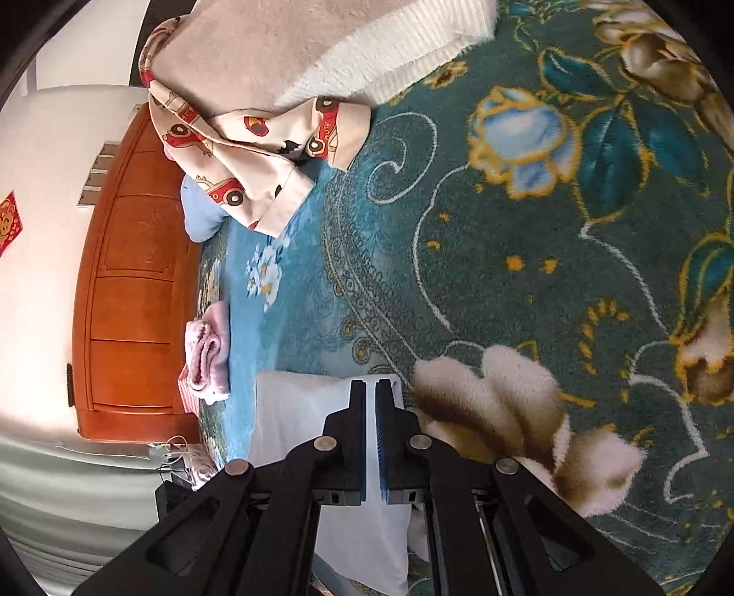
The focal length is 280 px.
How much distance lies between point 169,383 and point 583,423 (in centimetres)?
119.5

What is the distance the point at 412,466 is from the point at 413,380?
91 millimetres

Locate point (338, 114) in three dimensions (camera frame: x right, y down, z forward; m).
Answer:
(-0.024, -0.177, 0.202)

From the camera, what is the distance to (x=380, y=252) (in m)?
0.195

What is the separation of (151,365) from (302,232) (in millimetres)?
981

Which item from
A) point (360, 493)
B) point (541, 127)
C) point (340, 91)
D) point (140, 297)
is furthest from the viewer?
point (140, 297)

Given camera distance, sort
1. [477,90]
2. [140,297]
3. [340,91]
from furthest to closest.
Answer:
[140,297] → [340,91] → [477,90]

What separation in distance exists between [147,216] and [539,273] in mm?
1328

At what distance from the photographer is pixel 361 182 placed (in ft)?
0.718

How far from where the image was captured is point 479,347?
13.1cm

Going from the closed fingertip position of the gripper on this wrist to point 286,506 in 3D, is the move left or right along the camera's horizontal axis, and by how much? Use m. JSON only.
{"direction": "left", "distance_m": 0.020}

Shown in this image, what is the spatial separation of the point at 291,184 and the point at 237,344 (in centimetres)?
33.2

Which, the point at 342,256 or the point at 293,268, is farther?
the point at 293,268

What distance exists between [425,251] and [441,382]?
0.251 ft

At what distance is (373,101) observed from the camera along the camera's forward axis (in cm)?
20.2

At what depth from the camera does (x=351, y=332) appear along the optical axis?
8.41 inches

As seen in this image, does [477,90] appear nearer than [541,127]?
No

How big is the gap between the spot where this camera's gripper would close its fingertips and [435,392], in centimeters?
4.3

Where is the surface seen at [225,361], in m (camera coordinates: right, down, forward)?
(-0.295, 0.098, 0.535)

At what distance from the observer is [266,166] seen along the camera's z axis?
264 millimetres

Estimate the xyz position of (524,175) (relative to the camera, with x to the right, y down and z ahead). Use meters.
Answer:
(0.079, -0.069, 0.111)

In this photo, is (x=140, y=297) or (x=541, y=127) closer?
(x=541, y=127)

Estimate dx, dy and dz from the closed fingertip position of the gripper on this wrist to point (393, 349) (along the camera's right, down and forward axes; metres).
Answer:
(0.017, -0.014, 0.049)

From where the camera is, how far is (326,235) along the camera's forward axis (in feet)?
0.832

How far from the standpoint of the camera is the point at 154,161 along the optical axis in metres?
0.891

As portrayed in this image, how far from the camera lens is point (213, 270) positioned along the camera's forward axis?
76.1 cm

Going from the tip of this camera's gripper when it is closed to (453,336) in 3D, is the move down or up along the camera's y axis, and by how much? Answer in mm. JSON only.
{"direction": "up", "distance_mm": 25}
